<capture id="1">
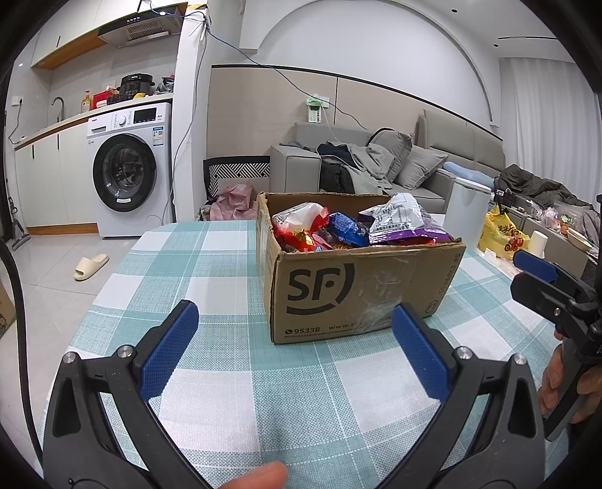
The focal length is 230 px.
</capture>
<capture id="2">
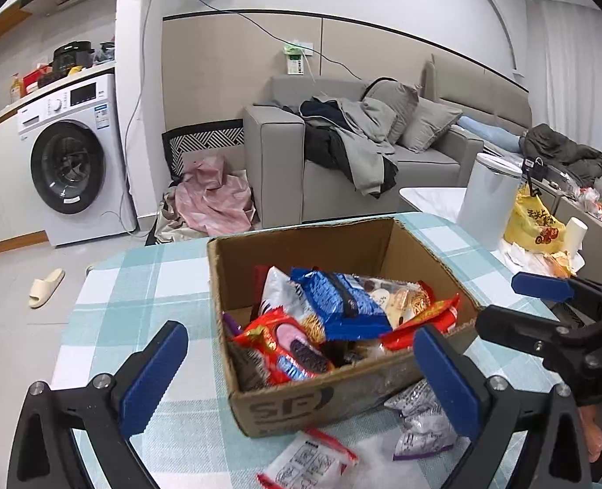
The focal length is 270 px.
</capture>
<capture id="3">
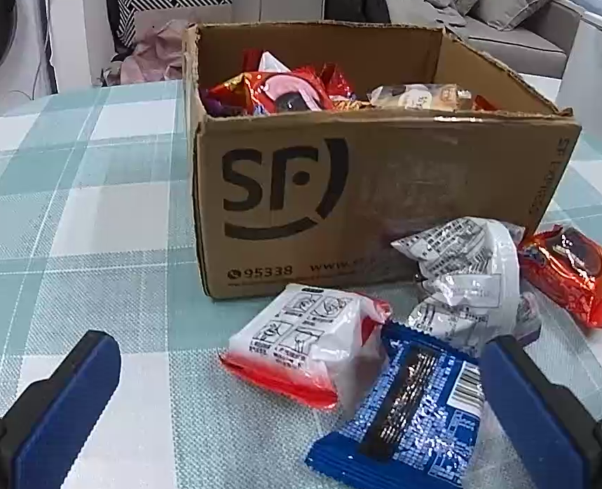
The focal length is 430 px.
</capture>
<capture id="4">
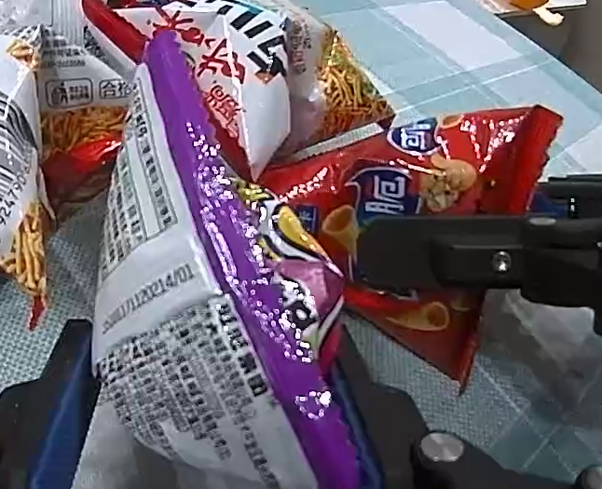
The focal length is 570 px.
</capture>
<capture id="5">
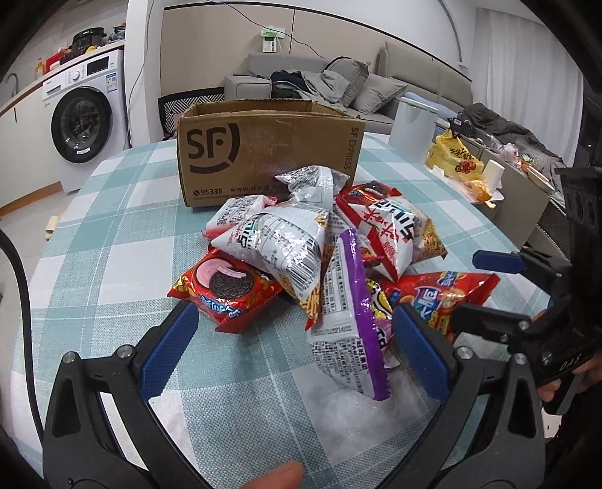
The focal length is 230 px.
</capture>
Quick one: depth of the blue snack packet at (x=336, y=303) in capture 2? 24.0 cm
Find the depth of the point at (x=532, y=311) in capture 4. 27.8 cm
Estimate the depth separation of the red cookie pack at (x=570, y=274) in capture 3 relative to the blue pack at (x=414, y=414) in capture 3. 8.4 cm
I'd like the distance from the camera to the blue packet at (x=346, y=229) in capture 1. 29.2 cm
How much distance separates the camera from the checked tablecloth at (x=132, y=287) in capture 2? 43.1 cm
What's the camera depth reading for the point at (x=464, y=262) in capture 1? 49.9 cm
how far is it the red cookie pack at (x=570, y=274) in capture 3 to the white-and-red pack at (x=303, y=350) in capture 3 22.4 cm
